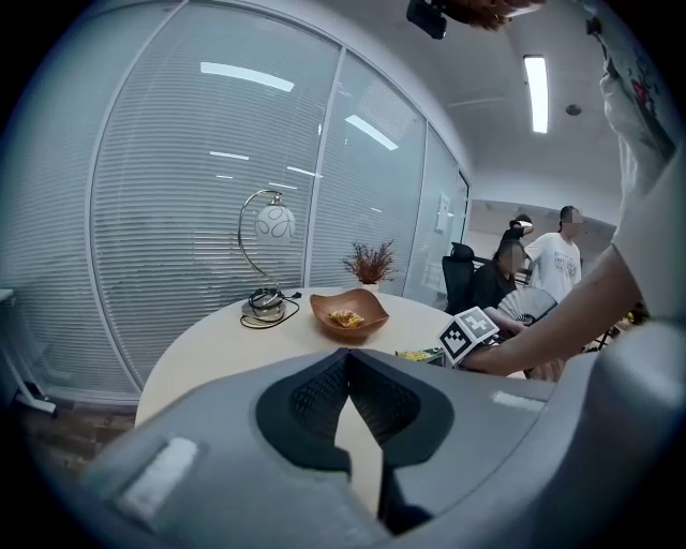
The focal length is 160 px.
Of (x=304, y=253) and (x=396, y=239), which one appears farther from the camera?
(x=396, y=239)

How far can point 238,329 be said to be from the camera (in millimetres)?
394

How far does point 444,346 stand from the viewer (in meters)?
0.263

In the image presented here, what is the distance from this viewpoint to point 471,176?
7.698 feet

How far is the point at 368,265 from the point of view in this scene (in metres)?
0.699

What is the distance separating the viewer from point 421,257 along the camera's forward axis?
169.0 centimetres

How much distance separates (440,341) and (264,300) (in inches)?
20.27

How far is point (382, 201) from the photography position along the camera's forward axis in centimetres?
109.6

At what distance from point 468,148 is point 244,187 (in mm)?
3661

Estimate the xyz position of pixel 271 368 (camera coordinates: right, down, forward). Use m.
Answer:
(-0.041, 0.054, 0.079)

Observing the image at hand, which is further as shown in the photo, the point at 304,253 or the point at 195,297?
the point at 304,253

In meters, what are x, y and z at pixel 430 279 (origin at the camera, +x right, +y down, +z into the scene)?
(1.145, 0.095, 2.018)

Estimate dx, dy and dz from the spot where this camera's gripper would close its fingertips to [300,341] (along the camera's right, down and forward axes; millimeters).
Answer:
(-124, 130, 291)

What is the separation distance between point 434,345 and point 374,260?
41.3cm

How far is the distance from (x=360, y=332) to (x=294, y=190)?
0.720 meters

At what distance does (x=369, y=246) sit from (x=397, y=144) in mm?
860

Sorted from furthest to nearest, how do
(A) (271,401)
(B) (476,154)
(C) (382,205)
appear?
(B) (476,154) → (C) (382,205) → (A) (271,401)

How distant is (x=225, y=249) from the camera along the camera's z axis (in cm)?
61.9

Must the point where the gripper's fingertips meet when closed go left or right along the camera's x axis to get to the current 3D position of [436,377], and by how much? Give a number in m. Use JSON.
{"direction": "right", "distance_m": 0.037}

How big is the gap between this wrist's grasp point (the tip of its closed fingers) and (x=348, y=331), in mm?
282

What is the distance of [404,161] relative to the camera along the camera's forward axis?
3.738 ft

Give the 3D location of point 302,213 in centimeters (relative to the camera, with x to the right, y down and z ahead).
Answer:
(-21.7, -30.3, 79.9)

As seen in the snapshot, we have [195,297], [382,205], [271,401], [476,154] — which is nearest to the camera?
[271,401]

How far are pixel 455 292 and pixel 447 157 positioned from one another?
5.714ft

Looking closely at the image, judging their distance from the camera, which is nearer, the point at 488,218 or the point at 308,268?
the point at 308,268

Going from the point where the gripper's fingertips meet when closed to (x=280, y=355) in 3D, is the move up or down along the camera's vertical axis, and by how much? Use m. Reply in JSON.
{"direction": "down", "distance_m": 0.141}

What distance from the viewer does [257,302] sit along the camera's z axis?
500 mm
